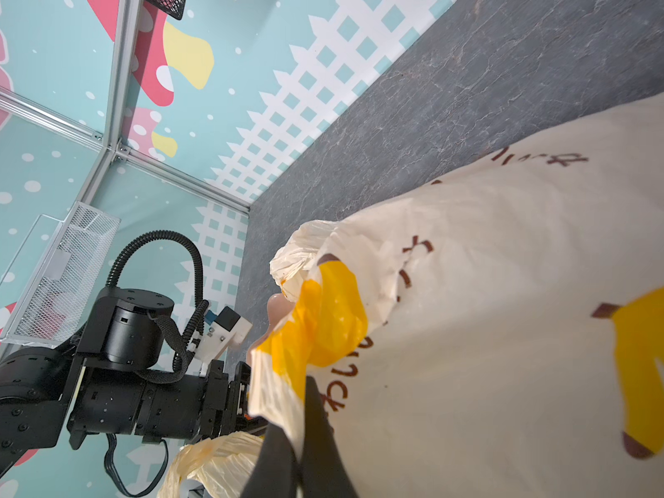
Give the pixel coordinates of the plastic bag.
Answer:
(513,280)

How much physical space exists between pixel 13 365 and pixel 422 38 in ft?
2.14

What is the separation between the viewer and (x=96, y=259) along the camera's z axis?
0.55 metres

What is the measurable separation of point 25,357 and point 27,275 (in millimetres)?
459

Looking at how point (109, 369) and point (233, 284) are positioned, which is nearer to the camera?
point (109, 369)

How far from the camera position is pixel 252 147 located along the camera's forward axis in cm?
73.0

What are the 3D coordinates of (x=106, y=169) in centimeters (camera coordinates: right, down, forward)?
(-60.1, -19.9, 67.2)

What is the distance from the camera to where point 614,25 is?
275 millimetres

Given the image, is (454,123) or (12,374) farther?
(454,123)

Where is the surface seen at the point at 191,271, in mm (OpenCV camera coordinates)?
(-409, 60, 768)

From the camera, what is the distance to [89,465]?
51.7 centimetres

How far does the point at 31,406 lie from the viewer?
0.20m

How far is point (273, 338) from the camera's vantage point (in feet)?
0.31

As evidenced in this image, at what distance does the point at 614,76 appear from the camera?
264 mm

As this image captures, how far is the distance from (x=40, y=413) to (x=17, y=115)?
0.77 meters

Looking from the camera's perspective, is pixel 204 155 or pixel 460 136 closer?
pixel 460 136

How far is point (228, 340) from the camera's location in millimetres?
342

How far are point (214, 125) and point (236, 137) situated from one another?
59 millimetres
